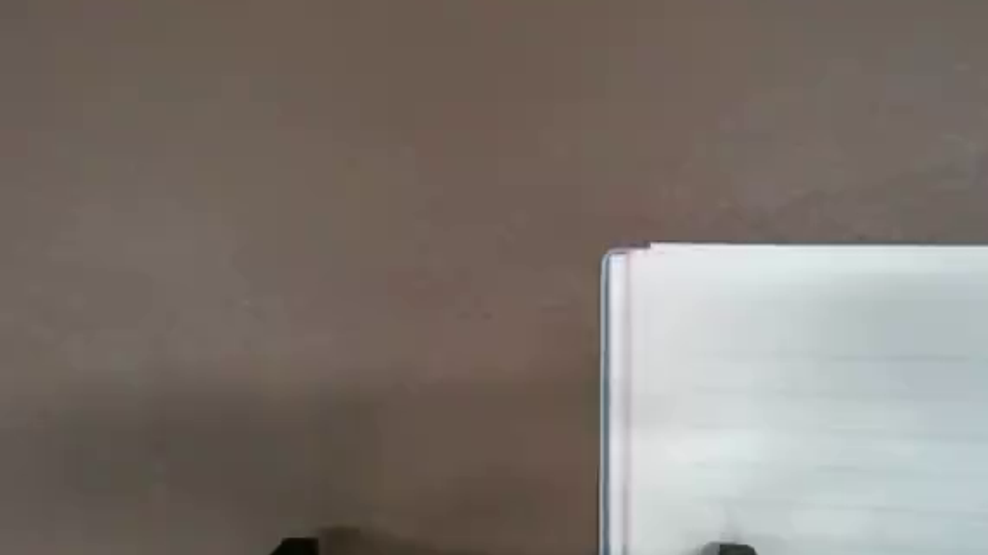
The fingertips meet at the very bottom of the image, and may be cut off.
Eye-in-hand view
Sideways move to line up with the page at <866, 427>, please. 76 mm to the right, approximately.
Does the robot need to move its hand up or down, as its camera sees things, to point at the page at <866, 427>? Camera frame says up.
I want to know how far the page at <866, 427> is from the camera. 146 mm or so.
